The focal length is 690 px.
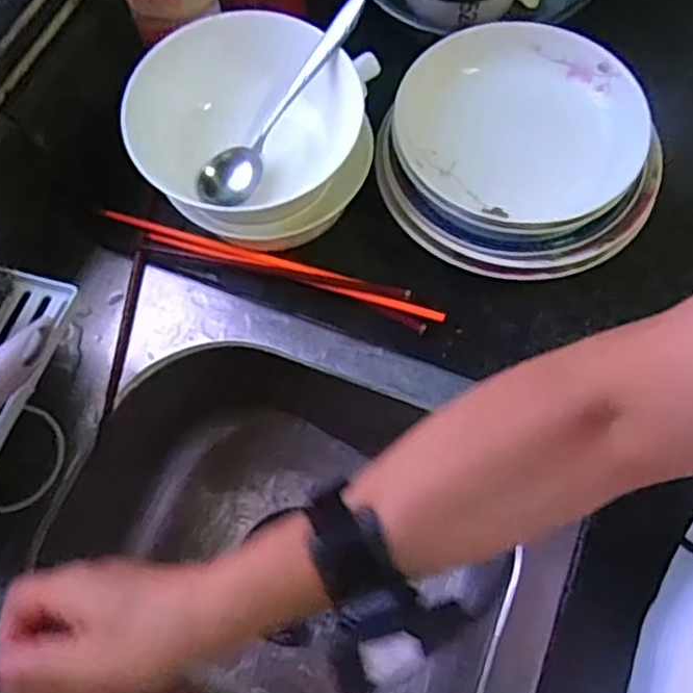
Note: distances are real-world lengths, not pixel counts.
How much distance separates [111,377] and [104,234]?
118mm

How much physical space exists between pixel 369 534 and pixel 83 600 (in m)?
0.15

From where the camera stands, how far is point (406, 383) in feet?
1.63

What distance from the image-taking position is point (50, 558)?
1.969ft

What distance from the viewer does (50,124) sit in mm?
516

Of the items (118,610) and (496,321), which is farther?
(496,321)

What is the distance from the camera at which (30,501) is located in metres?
0.48

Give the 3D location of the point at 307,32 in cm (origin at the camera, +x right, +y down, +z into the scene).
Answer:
(-2.7, -21.8, 47.6)

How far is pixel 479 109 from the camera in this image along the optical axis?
51.9cm

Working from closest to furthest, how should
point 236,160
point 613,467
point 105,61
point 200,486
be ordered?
point 613,467, point 236,160, point 105,61, point 200,486

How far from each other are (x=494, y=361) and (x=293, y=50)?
263 millimetres

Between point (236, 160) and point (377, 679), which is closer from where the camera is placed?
point (377, 679)

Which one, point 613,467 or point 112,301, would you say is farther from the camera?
point 112,301

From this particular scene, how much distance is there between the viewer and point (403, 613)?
1.119 ft

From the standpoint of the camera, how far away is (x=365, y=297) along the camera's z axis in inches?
20.25

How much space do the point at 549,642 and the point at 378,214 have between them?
329 millimetres

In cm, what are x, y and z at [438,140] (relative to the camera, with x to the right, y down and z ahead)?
(6.8, -15.2, 50.7)

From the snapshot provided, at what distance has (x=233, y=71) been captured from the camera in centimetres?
49.3

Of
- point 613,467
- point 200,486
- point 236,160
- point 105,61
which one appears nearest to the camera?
point 613,467

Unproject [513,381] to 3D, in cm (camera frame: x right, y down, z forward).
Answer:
(8.0, 1.7, 32.9)

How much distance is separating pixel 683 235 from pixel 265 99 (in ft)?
1.11

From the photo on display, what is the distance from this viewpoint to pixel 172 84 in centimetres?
49.7

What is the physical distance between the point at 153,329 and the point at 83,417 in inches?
3.17
